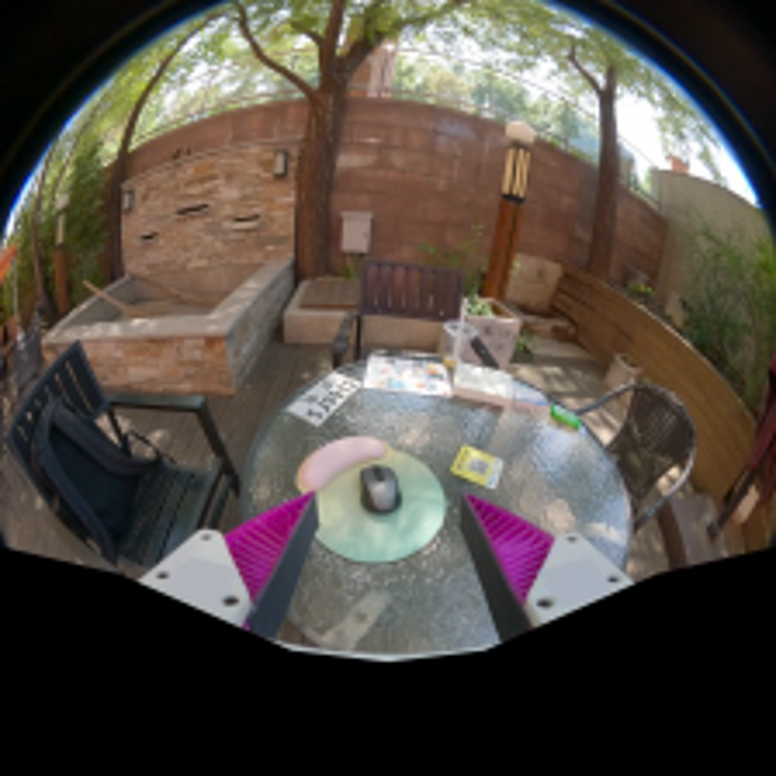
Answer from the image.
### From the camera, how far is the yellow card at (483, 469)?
Looks like 21.1 inches.

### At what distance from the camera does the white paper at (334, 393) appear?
It's 26.6 inches away.

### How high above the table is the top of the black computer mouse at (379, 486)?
It reaches 1.6 inches.

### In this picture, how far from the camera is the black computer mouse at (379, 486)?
It's 17.2 inches away.

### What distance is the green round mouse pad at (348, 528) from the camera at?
Roughly 16.1 inches.

